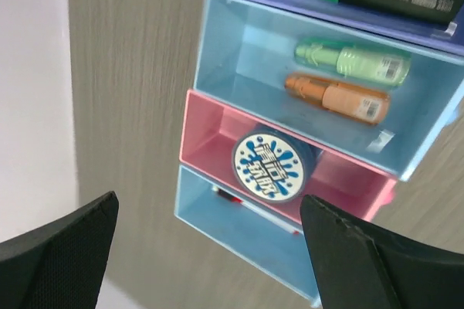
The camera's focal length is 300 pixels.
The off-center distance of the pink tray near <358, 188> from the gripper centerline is 13.4cm right.
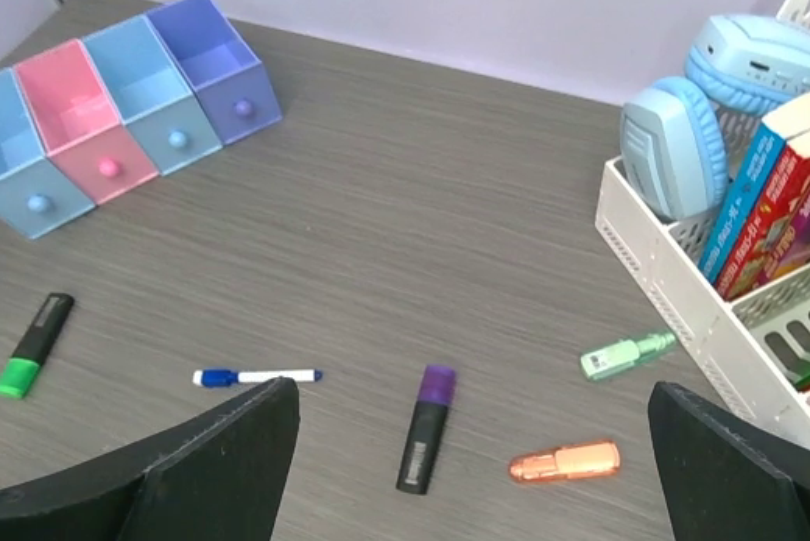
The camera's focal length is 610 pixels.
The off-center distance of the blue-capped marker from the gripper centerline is 23.3cm left.
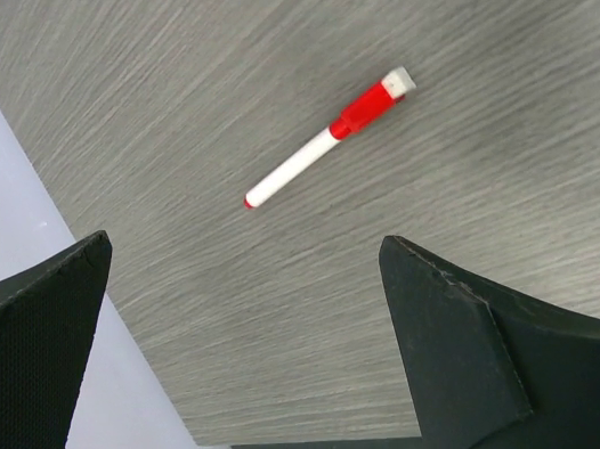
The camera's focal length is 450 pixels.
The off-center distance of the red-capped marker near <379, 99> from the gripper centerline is 5.3cm right.
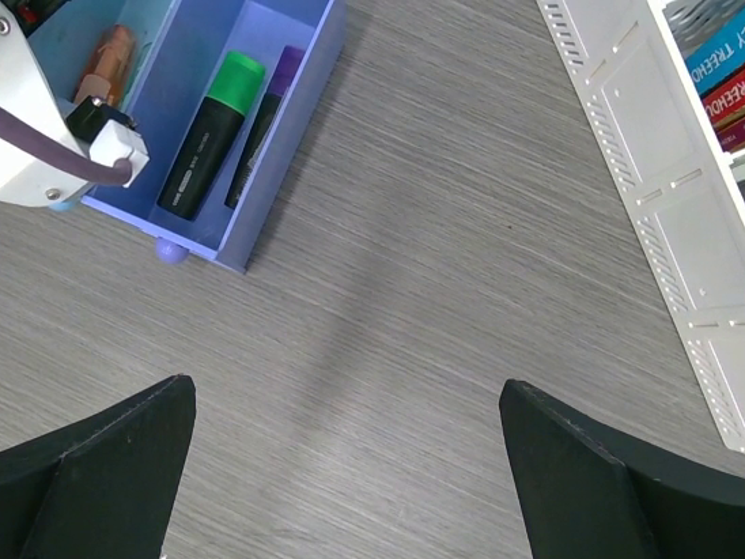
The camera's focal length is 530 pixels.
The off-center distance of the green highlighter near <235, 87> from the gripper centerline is 7.0cm left.
